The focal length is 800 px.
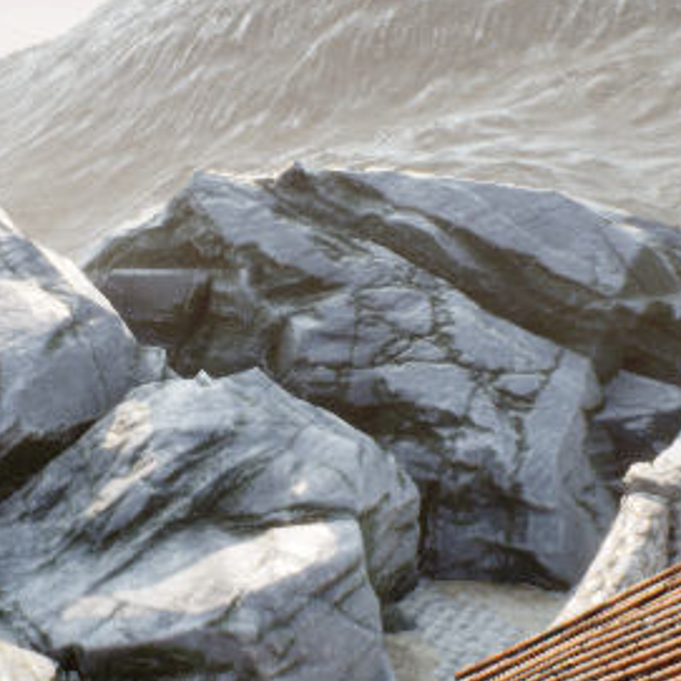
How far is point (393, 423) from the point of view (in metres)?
17.0

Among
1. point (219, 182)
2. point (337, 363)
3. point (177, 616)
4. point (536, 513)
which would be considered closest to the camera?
point (177, 616)

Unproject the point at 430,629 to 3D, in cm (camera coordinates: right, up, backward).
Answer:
(133, -469, -1446)

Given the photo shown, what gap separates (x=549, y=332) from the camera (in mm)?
20278

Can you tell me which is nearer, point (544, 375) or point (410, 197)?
point (544, 375)

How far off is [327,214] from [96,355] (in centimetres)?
844

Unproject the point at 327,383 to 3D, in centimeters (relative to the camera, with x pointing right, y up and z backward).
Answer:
(-38, -82, -1701)

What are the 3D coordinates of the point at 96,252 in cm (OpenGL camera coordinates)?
(-768, 275, -2414)

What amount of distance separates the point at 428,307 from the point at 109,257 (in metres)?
10.3

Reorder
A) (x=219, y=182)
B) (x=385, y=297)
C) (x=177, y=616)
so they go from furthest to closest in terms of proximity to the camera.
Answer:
1. (x=219, y=182)
2. (x=385, y=297)
3. (x=177, y=616)

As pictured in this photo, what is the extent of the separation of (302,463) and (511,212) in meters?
10.9

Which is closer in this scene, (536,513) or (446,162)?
(536,513)

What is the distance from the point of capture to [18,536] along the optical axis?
12.5m

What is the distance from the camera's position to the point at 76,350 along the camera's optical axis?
14725 millimetres

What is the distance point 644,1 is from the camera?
81.4 m

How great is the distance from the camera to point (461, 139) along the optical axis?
198 feet

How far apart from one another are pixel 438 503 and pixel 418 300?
4894mm

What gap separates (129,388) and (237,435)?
291 centimetres

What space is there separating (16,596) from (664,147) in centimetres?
5575

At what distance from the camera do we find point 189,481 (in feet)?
43.5

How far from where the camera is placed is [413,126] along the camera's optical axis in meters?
74.8

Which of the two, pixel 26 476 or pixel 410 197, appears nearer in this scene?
pixel 26 476

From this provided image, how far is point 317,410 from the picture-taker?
15152 millimetres
